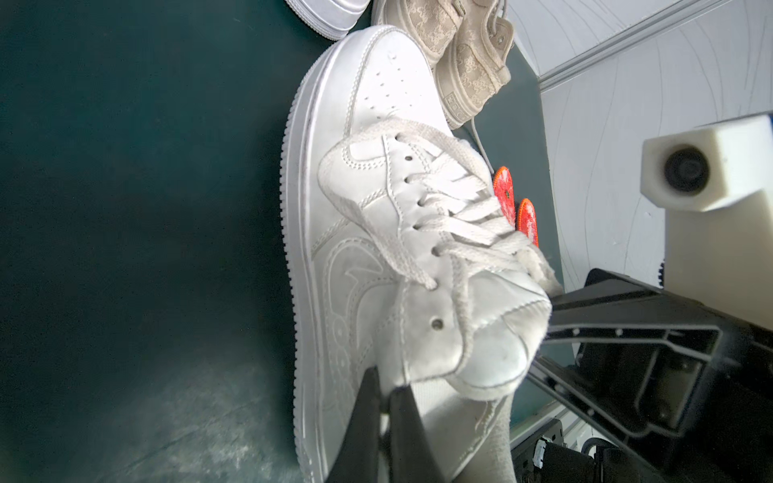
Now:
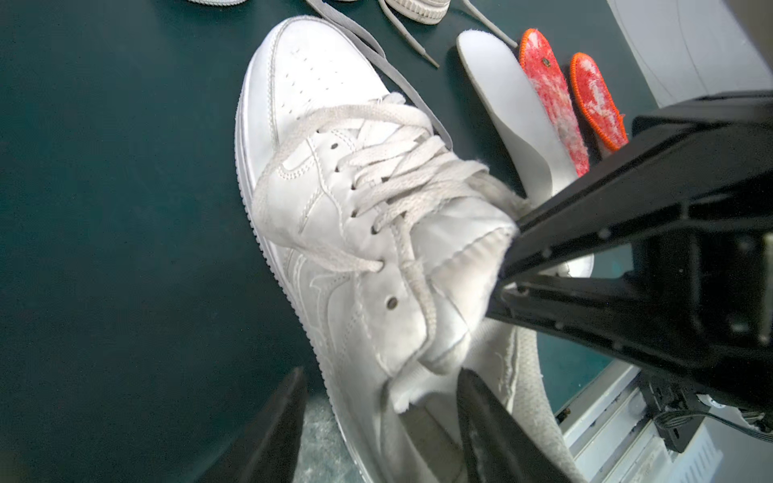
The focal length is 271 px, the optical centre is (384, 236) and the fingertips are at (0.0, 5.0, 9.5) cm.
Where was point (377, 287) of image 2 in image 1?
[426, 302]
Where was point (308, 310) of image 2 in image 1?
[334, 296]
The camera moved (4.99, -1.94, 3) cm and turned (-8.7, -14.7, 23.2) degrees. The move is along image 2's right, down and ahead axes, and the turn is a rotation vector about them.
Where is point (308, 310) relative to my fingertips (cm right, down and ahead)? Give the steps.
In image 1: (334, 296)
Lens distortion: small
Without the rotation = (334, 296) rotated by (8.7, 14.7, -23.2) degrees = (421, 255)
Shift in x = 421 - 308 = 113 px
Pixels from centre = 421 - 384 = 37 px
Depth = (focal length × move right - pixels from centre × move ahead) / shift = (271 × 4.99 - 37 × 3) / 113 = (1352.29 - 111) / 113 = 1241.29 / 113 = 11.0 cm
Right of the camera ≈ -3.1 cm
Down from the camera ≈ 2.8 cm
Offset = (right, down, depth) - fingertips = (-3.1, 2.8, 11.0) - (0.0, 5.0, 9.5) = (-3.1, -2.2, 1.5) cm
Between the fingers? no
